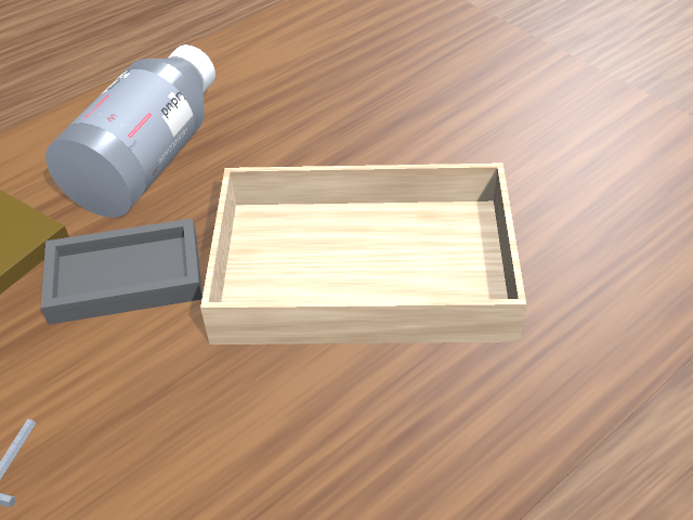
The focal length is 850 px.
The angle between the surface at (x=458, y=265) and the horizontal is 0 deg.
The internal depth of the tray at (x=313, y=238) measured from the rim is 2.5 cm.
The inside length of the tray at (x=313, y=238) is 14.4 cm.
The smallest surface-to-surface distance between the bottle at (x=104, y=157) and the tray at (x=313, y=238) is 3.9 cm.
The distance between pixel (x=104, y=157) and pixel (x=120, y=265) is 5.7 cm.
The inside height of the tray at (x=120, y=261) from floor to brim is 0.8 cm.
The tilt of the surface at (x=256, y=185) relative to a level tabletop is 90 deg.
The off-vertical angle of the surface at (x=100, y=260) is 90 deg.
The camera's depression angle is 47 deg.
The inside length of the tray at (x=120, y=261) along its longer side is 6.7 cm.
